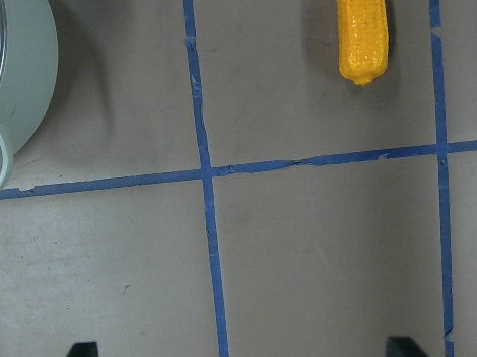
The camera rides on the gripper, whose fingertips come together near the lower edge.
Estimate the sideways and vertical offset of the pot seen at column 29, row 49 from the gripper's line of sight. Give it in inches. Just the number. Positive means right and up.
-5.8, 5.5
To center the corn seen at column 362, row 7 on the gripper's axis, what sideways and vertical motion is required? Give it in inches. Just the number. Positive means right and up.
5.0, 7.4
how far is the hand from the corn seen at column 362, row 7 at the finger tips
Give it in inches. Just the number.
13.9
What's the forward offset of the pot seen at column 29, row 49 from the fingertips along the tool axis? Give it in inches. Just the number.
8.5
